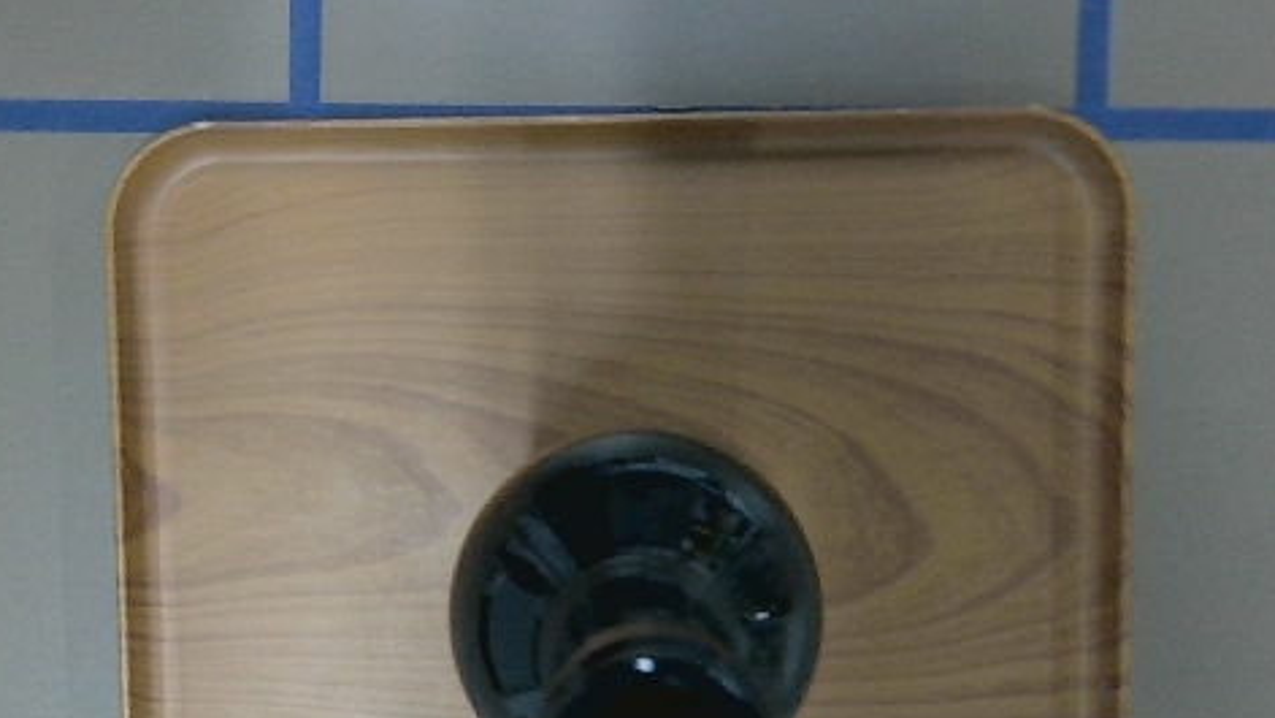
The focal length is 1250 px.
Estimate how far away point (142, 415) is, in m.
0.392
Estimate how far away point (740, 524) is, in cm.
26.0
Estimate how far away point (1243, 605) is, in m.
0.395
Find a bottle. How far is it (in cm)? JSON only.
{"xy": [669, 713], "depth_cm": 17.7}
